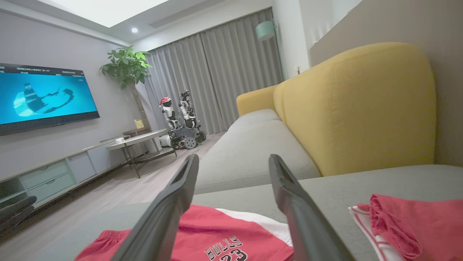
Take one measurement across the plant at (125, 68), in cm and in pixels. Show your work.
Real size ≈ 65.1 cm
Opposite edges: (118, 83), (135, 51)
Size in pixels = √((135 - 118)² + (83 - 51)²) = 36 px
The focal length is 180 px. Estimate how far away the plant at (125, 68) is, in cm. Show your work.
Depth = focal length · real size / size in pixels = 180 · 65.1 / 36 = 325.5 cm
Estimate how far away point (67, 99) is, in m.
2.295
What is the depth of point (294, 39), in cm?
201.9
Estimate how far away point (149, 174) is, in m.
2.196
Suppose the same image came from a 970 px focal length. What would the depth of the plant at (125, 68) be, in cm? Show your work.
Depth = focal length · real size / size in pixels = 970 · 65.1 / 36 = 1754.1 cm
